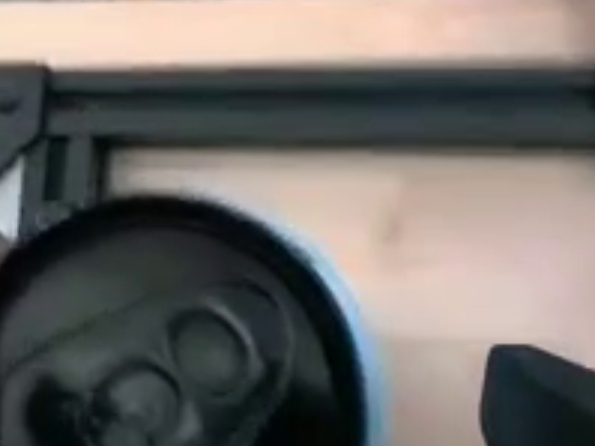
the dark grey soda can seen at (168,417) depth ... 11.8 centimetres
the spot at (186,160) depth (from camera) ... 28.0 centimetres
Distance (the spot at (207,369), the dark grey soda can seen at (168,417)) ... 0.8 centimetres
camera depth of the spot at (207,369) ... 11.9 centimetres
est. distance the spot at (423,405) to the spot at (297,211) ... 6.2 centimetres
